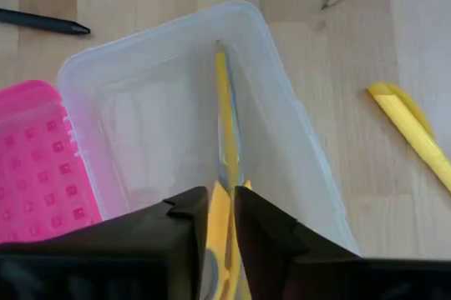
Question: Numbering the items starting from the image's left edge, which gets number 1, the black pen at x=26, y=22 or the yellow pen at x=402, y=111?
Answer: the black pen

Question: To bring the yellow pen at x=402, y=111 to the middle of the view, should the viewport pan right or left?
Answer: right

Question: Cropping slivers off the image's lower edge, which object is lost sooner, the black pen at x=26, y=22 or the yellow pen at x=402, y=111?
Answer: the yellow pen

